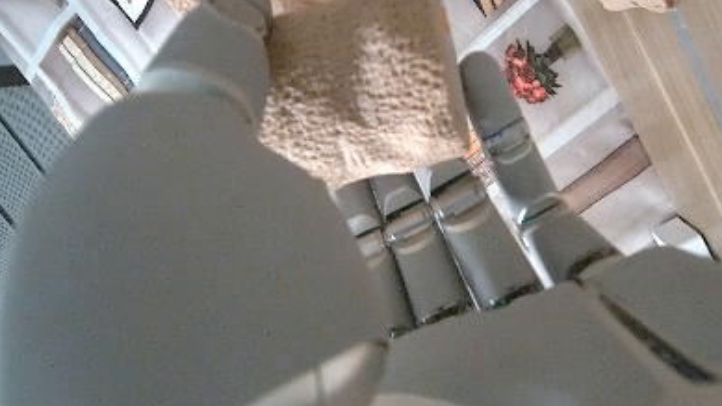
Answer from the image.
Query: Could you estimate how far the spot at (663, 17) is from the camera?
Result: 35.9cm, roughly.
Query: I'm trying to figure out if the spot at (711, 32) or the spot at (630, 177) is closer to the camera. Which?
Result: Should be the spot at (711, 32).
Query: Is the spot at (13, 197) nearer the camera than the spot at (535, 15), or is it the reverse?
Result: The spot at (535, 15) is in front.
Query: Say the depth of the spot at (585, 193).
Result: Depth: 64.6cm.
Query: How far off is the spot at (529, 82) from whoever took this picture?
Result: About 62.2cm from the camera.
